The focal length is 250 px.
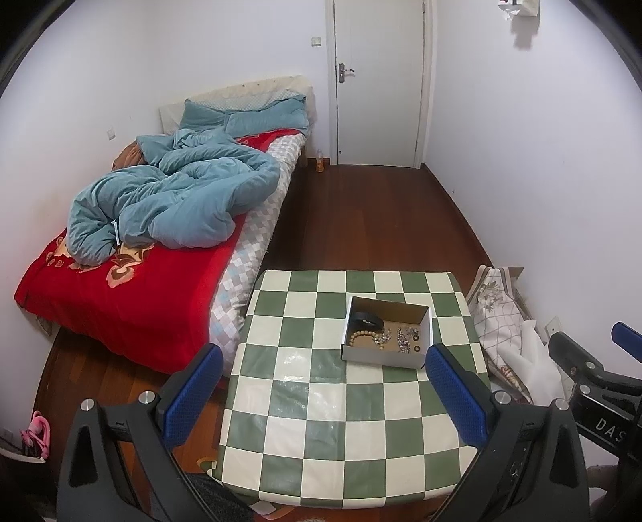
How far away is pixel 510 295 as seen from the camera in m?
0.844

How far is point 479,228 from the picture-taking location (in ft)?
4.358

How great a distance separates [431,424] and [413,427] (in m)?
0.040

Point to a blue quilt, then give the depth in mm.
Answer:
(173, 204), 681 mm

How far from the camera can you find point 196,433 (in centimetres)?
71.9

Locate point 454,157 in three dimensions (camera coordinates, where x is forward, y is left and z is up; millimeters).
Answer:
(1548, -1012, 888)

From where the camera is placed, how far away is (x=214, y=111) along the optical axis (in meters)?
1.776

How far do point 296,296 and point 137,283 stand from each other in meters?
0.499

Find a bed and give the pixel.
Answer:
(133, 289)

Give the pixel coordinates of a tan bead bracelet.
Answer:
[358,336]

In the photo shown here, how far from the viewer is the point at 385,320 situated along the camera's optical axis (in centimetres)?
56.0

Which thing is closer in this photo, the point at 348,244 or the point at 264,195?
the point at 264,195

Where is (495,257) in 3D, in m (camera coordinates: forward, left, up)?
(1.154, -0.985, 0.088)

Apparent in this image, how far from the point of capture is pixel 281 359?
1.649ft

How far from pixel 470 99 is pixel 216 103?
2.131 metres

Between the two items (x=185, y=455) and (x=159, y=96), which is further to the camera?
(x=159, y=96)

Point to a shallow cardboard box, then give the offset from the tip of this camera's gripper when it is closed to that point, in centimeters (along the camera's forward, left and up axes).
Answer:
[384,357], offset (32.6, -12.2, -13.2)

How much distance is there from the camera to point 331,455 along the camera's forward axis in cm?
35.8

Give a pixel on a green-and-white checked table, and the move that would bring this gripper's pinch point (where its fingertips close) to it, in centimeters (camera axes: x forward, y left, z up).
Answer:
[321,406], offset (29.9, 0.4, -22.5)

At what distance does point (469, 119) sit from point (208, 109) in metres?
2.205

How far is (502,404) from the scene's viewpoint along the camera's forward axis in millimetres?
60

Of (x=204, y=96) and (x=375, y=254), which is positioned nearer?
(x=375, y=254)
